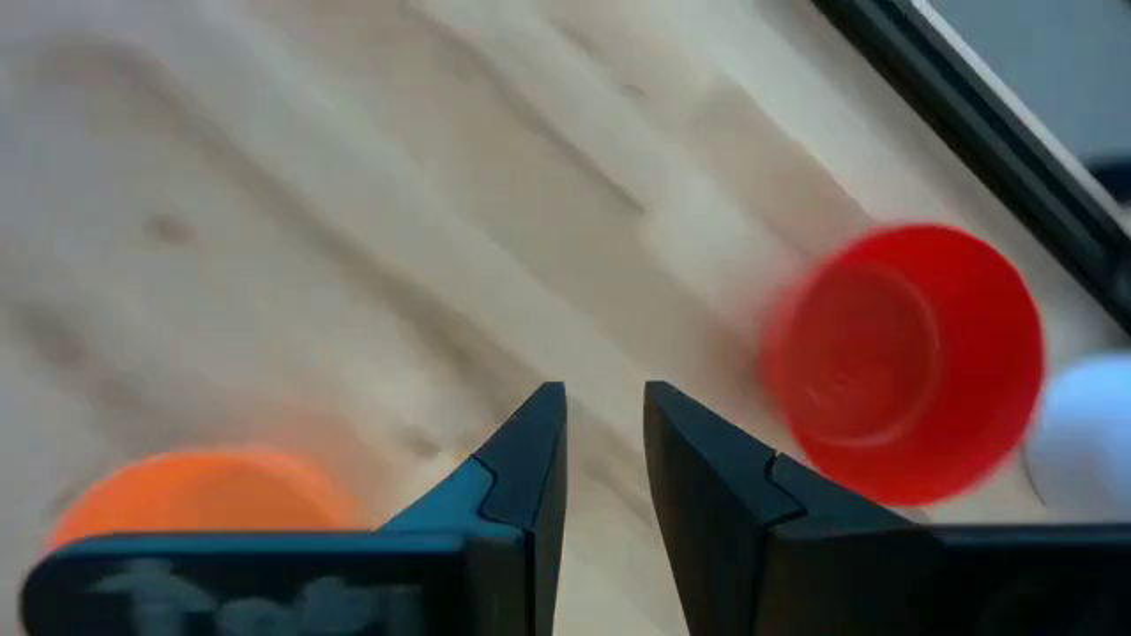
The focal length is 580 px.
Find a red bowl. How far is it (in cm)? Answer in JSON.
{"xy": [902, 355], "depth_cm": 28.2}
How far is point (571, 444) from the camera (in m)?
0.271
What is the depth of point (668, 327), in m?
0.272
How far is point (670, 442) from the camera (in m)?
0.088
